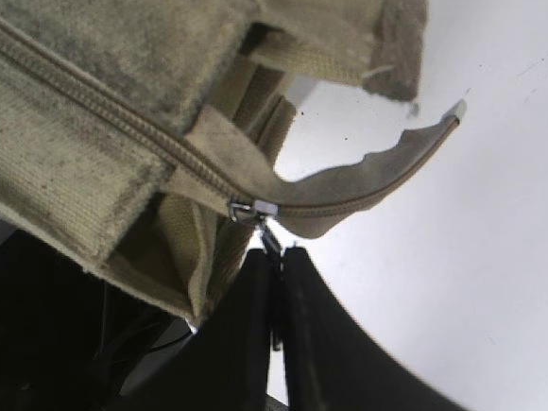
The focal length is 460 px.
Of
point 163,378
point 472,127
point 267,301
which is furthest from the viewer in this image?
point 472,127

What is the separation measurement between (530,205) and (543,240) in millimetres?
27

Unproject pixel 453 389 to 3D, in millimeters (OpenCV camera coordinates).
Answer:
(139, 143, 364)

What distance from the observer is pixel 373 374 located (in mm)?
68

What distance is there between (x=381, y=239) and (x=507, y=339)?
0.12 m

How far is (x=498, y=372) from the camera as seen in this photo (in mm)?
352

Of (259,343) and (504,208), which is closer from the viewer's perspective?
(259,343)

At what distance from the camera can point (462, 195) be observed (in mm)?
307

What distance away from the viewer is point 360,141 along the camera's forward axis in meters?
0.30

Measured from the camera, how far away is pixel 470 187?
30.5 cm

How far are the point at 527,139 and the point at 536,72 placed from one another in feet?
0.13

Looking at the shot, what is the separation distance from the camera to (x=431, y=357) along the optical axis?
14.03 inches

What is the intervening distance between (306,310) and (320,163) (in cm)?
23.3

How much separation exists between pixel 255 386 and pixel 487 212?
0.28 metres

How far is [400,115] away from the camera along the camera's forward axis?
0.970 feet

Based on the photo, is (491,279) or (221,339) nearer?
(221,339)

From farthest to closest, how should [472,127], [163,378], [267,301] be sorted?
[472,127] > [267,301] > [163,378]

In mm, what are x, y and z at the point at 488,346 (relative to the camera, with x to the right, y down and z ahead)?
(158, 104, 345)

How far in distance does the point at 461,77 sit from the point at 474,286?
0.480 feet

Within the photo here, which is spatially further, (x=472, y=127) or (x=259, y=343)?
(x=472, y=127)

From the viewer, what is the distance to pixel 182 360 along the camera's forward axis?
0.244 ft

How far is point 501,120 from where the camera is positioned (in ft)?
0.94

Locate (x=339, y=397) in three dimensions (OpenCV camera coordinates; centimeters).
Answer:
(0.9, 2.6, 6.3)
